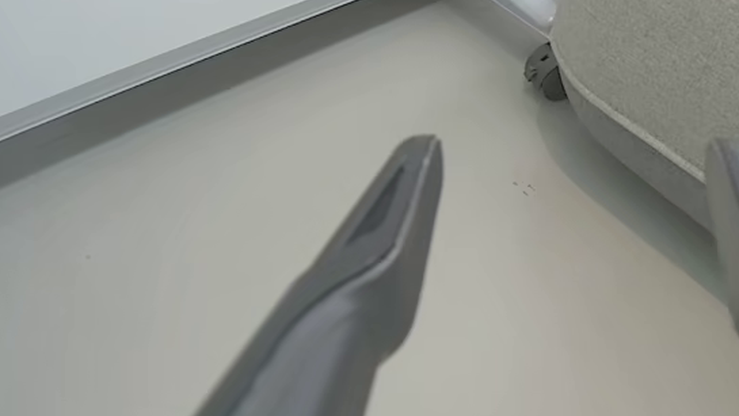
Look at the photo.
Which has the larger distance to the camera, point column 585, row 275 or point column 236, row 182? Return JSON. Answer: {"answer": "point column 236, row 182"}
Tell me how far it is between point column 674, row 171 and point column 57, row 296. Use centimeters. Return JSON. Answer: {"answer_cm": 47.9}
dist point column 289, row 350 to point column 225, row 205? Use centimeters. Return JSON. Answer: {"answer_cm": 55.0}
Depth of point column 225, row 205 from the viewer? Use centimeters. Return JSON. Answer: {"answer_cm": 62.0}
